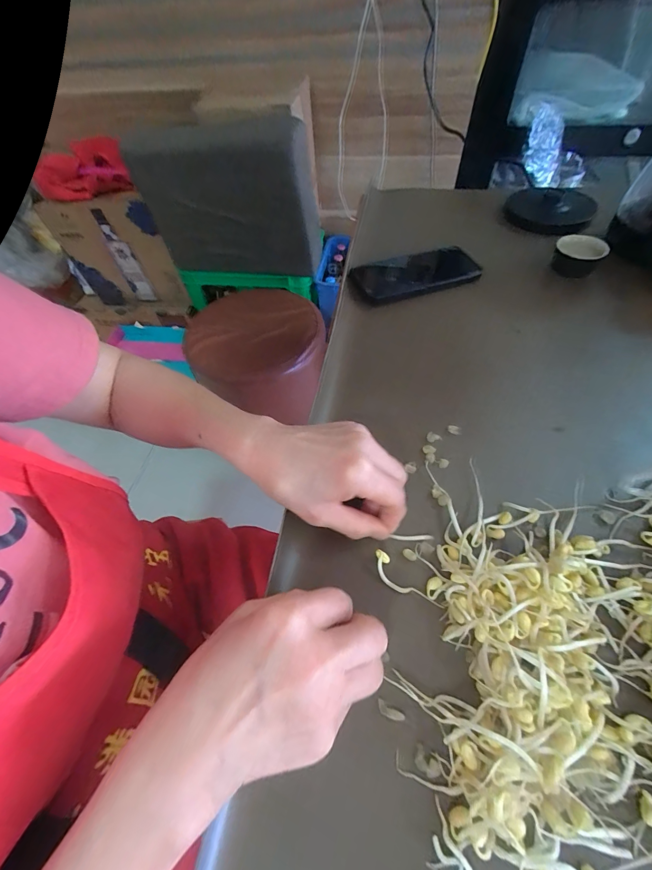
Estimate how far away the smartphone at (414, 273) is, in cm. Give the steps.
Opposite edges: (352, 290), (475, 262)
Actual size across the line of sight ~ 17.0 cm
Size in the image = sqrt((475 - 352)**2 + (290 - 262)**2) = 126 px
Focal length ~ 340 px
Depth = focal length * actual size / size in the image = 340 * 17.0 / 126 = 45.9 cm
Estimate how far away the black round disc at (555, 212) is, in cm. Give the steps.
Opposite edges: (502, 209), (596, 211)
Actual size across the line of sight ~ 14.8 cm
Size in the image = sqrt((596 - 502)**2 + (211 - 209)**2) = 94 px
Depth = focal length * actual size / size in the image = 340 * 14.8 / 94 = 53.5 cm
